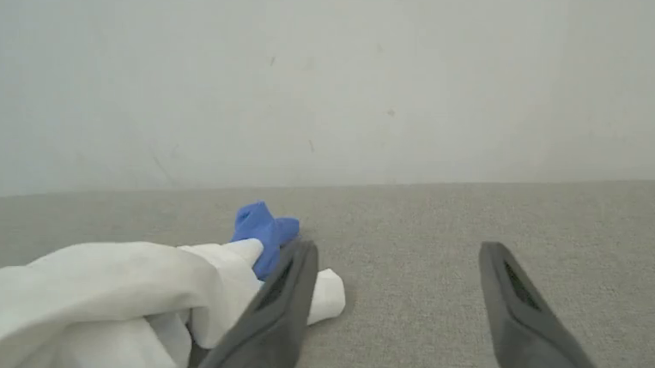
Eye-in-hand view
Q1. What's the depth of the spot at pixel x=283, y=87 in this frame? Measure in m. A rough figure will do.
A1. 0.62 meters

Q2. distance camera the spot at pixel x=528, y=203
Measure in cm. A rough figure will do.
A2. 40 centimeters

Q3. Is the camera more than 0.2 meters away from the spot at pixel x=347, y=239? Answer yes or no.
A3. Yes

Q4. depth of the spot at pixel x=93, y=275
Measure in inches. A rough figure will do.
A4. 8 inches

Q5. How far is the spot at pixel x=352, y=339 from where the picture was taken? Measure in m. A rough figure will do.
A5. 0.28 meters

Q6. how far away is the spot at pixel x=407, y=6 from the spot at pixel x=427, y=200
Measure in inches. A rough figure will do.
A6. 10 inches

